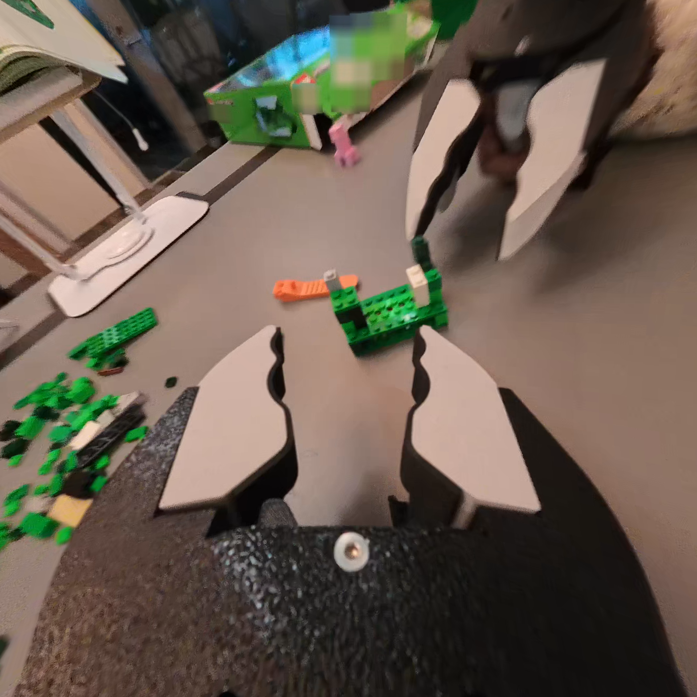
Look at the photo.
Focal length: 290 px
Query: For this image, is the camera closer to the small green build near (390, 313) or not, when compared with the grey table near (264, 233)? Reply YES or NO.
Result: YES.
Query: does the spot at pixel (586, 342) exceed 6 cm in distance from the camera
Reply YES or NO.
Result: YES.
